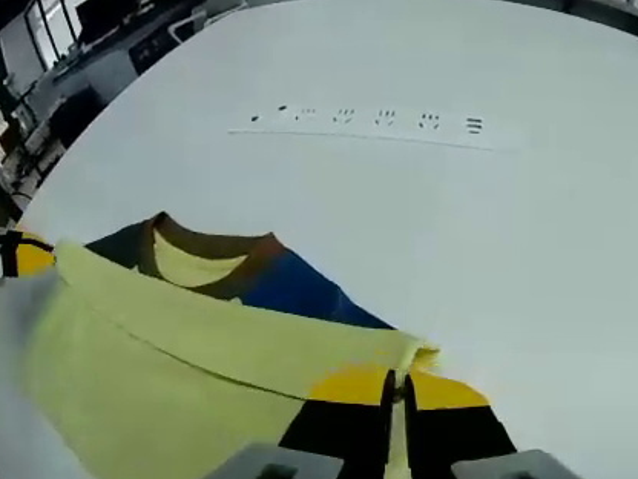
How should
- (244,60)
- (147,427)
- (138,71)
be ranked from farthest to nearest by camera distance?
(138,71) → (244,60) → (147,427)

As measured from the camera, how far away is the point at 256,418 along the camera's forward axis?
14.8 centimetres

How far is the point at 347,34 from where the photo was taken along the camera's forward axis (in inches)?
17.89

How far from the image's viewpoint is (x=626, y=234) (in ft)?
0.513

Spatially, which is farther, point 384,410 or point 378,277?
point 378,277

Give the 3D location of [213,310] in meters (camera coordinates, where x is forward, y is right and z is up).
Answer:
(0.187, -0.065, -0.043)

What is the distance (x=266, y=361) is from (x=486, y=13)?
0.689 metres

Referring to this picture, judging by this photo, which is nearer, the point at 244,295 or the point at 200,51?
the point at 244,295

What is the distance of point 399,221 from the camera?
0.213 meters

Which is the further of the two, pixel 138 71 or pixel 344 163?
pixel 138 71

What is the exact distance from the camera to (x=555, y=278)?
159mm

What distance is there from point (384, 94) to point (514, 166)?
0.162 metres

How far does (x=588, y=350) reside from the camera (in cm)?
12.8

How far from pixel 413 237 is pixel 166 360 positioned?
7.09 inches

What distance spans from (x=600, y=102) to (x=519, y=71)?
113mm

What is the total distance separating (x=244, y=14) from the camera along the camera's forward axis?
0.737m

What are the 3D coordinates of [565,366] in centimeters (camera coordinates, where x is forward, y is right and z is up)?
(12.9, 12.9, -7.4)

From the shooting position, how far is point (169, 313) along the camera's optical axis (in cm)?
19.5

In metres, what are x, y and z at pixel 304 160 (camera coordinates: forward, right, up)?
(0.274, -0.014, 0.067)

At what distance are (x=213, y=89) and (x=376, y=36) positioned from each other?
0.262 metres

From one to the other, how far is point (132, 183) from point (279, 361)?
287 millimetres

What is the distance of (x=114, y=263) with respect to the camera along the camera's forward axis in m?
0.250

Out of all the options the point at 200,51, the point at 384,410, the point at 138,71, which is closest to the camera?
the point at 384,410
